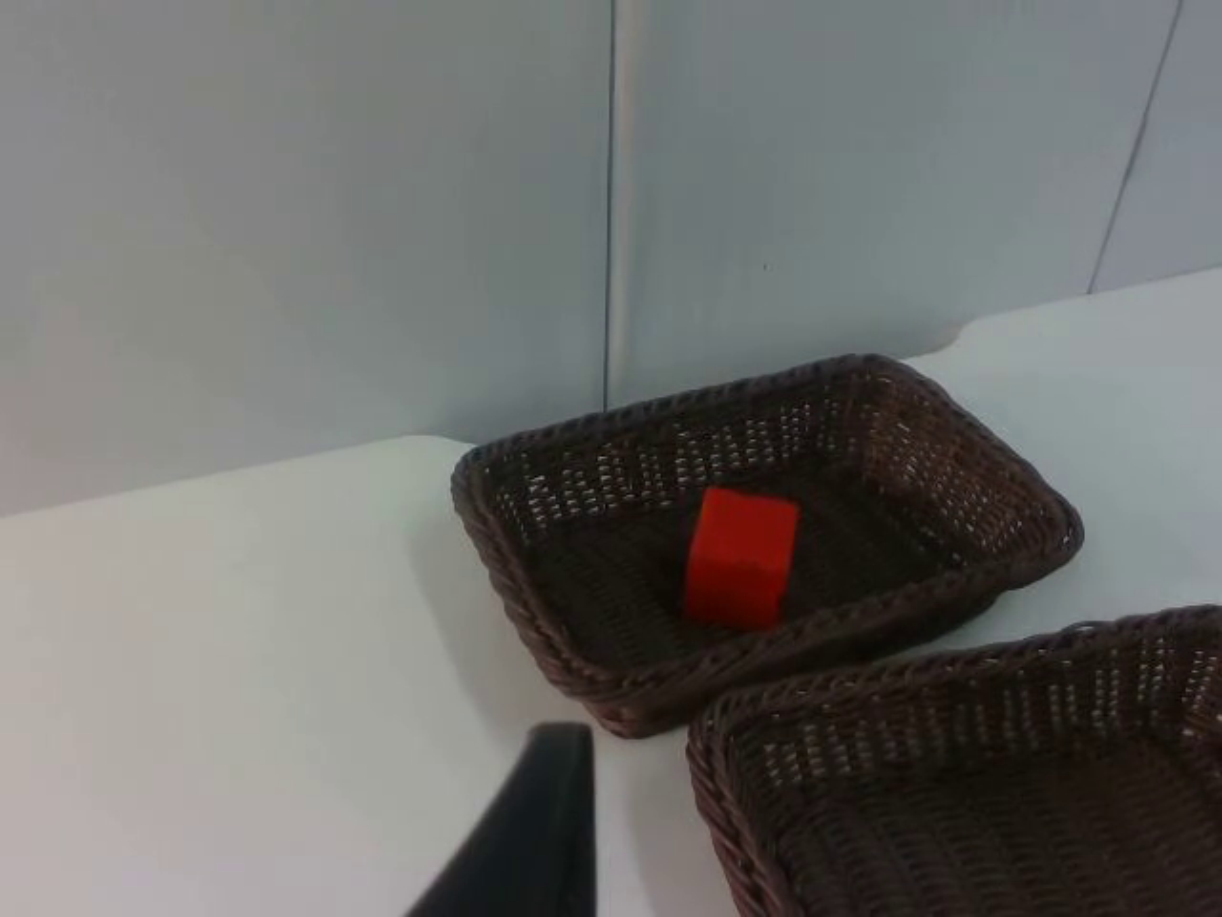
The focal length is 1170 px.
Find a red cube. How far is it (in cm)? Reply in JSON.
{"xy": [739, 558], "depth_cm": 56.4}
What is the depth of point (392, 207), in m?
0.64
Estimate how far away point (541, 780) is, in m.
0.10
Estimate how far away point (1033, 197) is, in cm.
81.7
